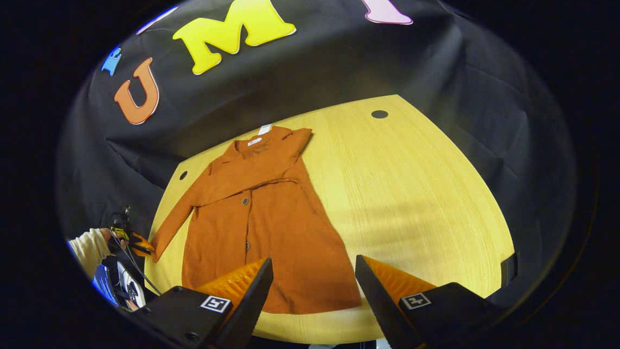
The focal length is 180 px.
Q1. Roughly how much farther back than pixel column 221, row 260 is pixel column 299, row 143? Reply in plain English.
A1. The depth gap between pixel column 221, row 260 and the farther pixel column 299, row 143 is 18.1 centimetres.

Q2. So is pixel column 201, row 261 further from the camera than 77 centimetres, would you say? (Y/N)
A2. N

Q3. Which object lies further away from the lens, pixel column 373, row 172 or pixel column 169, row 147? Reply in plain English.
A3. From the camera's viewpoint, the farther of pixel column 373, row 172 and pixel column 169, row 147 is pixel column 169, row 147.

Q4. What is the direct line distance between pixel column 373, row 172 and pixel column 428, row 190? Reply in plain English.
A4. The 3D distance between pixel column 373, row 172 and pixel column 428, row 190 comes to 12.9 centimetres.

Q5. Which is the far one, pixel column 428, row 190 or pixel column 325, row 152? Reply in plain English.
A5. Of pixel column 428, row 190 and pixel column 325, row 152, the more remote from the camera is pixel column 325, row 152.

